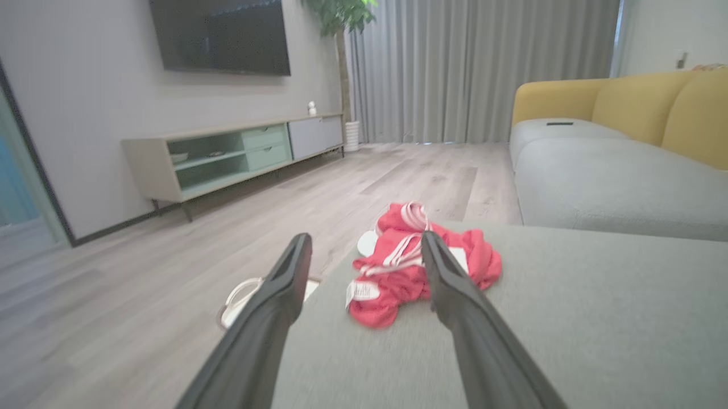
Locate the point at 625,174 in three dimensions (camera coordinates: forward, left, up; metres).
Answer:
(0.760, -0.742, 0.119)

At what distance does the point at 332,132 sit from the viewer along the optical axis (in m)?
3.00

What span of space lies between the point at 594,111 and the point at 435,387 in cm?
298.3

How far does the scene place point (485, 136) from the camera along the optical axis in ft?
11.98

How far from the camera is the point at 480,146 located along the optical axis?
134.09 inches

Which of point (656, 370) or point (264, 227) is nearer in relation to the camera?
point (656, 370)

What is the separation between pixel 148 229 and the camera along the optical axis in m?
1.63

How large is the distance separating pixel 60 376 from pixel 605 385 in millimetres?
1174

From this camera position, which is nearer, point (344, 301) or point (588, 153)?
point (344, 301)

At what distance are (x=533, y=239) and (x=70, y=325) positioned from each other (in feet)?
4.57

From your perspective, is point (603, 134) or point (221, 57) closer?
point (603, 134)

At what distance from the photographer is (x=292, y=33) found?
278.3 centimetres

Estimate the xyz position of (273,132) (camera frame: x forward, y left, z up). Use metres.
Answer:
(2.205, 0.722, 0.674)

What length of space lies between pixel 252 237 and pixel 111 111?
44.18 inches

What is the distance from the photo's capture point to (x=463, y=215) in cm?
151.4

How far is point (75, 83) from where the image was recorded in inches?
53.68

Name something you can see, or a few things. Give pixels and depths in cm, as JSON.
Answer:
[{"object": "garment", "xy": [409, 267], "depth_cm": 32.9}, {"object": "low TV cabinet", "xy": [233, 154], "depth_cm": 191.7}]

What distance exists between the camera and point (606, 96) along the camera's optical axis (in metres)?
2.08
